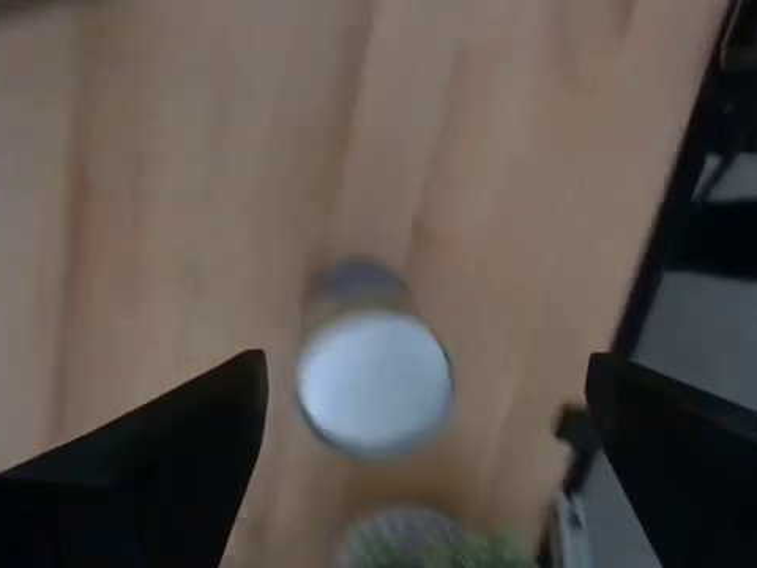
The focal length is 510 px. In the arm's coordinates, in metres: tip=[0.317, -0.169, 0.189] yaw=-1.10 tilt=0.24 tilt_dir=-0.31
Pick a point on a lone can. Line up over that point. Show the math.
Lone can: pixel (372, 381)
Spot straight below the gripper: (352, 262)
Gap right in the picture: about -0.001 m
Gap up in the picture: about -0.040 m
Picture right, in the arm's axes = (cos(yaw), sin(yaw)) = (cos(-1.10), sin(-1.10)) = (0.454, -0.891)
Picture up, in the arm's axes = (-sin(yaw), cos(yaw)) = (0.891, 0.454)
Move = gap right * picture right + gap up * picture up = -0.001 * (0.454, -0.891) + (-0.040) * (0.891, 0.454) = (-0.036, -0.017) m
New position = tip + move = (0.317, -0.169) + (-0.036, -0.017) = (0.281, -0.186) m
Length of the move = sqrt((-0.036)^2 + (-0.017)^2) = 0.040 m
Lined up before moving (within 0.02 m)? 0.040 >= 0.02, so no
